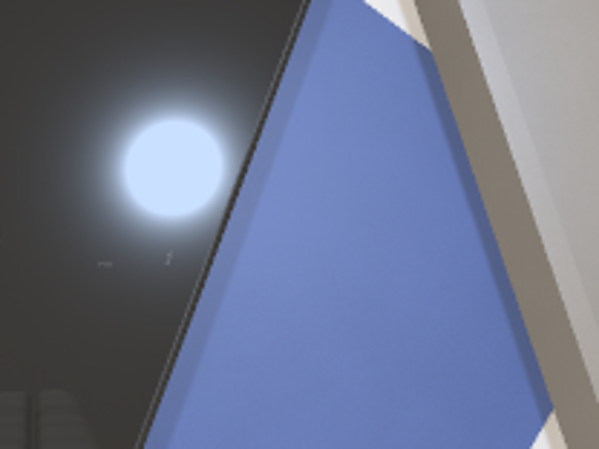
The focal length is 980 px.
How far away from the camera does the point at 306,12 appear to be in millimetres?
213

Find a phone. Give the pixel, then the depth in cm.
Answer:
[61, 93], 18.4 cm

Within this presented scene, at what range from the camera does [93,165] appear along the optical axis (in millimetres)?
185

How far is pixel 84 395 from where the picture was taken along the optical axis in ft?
0.589

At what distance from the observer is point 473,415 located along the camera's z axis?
0.705ft

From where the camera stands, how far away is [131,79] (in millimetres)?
189
